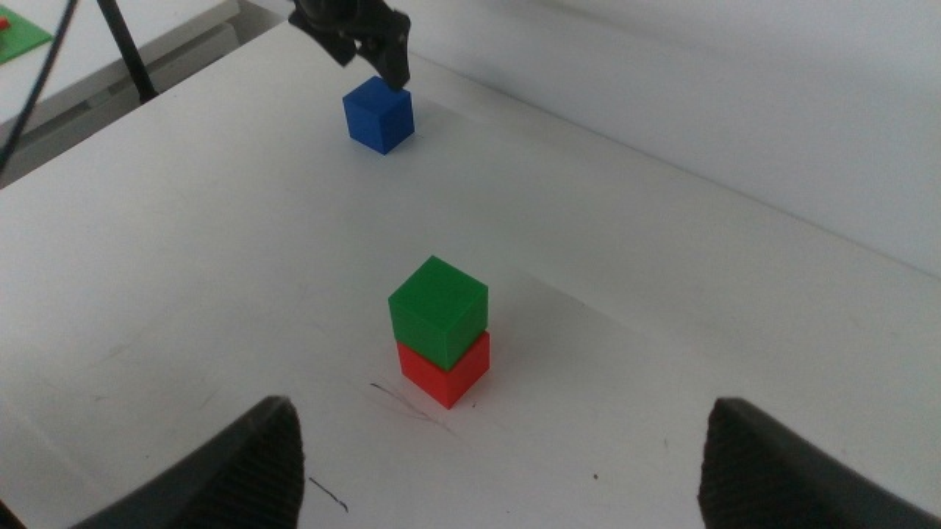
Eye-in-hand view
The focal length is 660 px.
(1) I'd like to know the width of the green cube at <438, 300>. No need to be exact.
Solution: Around 3 inches.
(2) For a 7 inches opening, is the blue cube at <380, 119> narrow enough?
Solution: Yes.
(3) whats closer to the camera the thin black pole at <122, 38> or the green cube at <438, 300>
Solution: The green cube.
